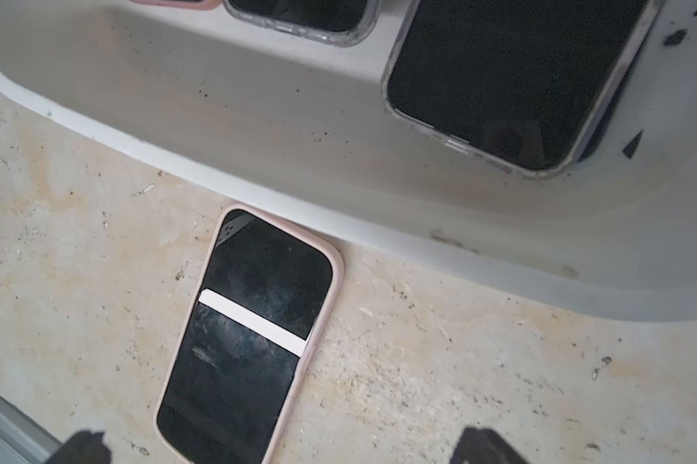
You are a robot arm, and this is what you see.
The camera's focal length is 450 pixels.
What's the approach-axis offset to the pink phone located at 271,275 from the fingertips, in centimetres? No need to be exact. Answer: Approximately 13 cm.
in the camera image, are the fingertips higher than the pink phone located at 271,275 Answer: No.
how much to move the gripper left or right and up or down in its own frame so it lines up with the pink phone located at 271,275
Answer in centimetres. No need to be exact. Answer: 1 cm to the left; 7 cm down.
